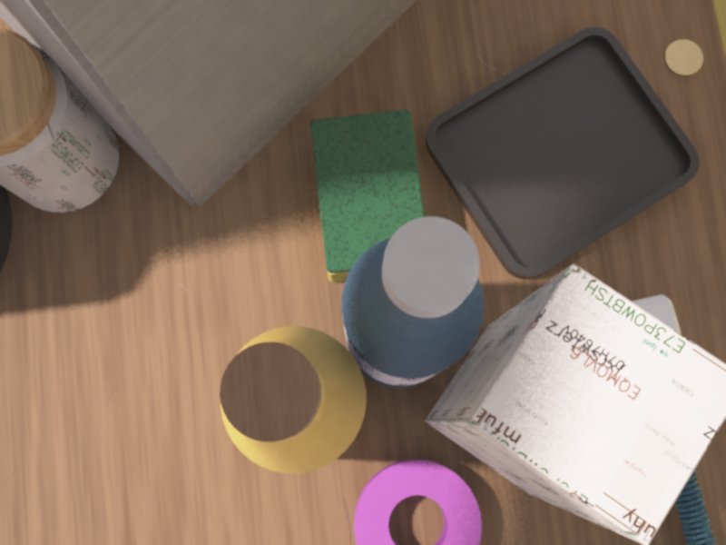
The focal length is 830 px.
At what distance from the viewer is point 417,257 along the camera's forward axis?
259mm

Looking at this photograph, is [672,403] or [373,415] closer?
[672,403]

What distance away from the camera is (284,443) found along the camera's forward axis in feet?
1.00

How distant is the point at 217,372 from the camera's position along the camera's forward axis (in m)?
0.48

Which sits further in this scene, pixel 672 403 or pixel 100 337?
pixel 100 337

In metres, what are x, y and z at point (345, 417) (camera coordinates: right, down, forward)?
(-0.007, 0.056, 0.323)

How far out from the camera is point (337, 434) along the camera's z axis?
12.72 inches

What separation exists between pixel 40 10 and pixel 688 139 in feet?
1.24

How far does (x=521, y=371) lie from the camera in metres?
0.28

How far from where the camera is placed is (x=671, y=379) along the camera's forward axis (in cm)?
28.5

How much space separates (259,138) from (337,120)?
51 millimetres

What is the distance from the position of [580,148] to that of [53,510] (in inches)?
14.59

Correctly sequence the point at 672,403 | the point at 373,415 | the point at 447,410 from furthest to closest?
1. the point at 373,415
2. the point at 447,410
3. the point at 672,403

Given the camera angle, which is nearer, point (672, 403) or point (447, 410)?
point (672, 403)

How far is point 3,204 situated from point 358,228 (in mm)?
208

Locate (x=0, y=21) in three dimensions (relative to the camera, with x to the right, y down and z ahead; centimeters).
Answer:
(-22.6, -15.6, 51.9)

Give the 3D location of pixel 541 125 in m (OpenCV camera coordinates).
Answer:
(0.108, -0.089, 0.506)

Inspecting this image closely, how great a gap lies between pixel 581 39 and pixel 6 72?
1.066 feet

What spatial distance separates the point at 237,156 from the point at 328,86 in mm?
76

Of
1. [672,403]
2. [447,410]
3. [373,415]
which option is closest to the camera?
[672,403]

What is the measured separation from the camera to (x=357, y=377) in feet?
1.11

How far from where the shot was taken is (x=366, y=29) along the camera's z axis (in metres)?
0.49

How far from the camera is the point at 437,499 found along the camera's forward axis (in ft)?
1.48
